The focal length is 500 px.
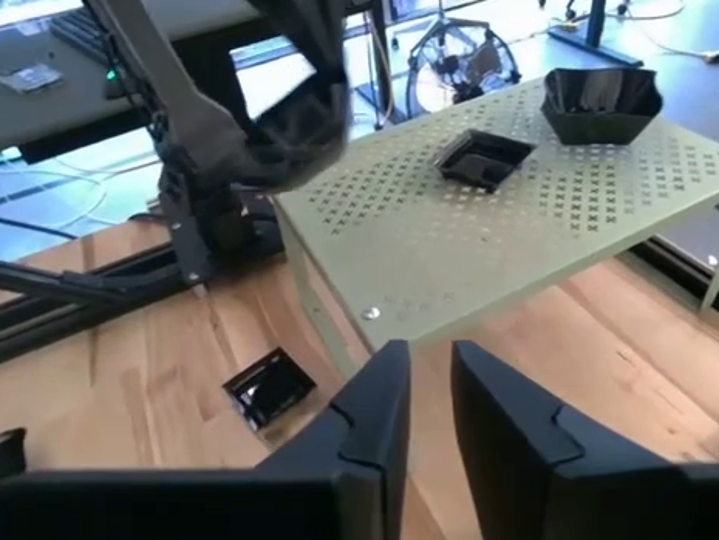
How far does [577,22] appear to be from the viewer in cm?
331.4

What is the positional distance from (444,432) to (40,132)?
31.24 inches

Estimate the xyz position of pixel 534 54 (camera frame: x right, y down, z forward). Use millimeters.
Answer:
(1118, -1372, 3127)

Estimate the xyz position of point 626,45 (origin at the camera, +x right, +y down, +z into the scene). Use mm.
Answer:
(1669, -1399, 3011)

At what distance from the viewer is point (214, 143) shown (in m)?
0.480

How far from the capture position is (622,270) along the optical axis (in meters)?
0.490

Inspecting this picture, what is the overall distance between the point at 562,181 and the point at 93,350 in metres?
0.473

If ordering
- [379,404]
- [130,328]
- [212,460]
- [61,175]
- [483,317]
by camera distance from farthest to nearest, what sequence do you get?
[61,175], [130,328], [212,460], [483,317], [379,404]

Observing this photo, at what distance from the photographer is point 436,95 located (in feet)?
6.842

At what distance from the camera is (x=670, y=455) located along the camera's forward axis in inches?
13.74

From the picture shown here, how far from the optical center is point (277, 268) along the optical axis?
57.4 centimetres

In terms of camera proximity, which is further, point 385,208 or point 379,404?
point 385,208

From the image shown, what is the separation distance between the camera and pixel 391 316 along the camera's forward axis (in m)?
0.288

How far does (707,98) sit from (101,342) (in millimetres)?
2938

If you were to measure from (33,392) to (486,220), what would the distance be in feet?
1.484

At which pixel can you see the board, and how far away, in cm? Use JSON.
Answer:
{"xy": [534, 211], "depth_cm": 34.0}

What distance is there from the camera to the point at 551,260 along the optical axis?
30.2 cm

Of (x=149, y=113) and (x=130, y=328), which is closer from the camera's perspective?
(x=149, y=113)
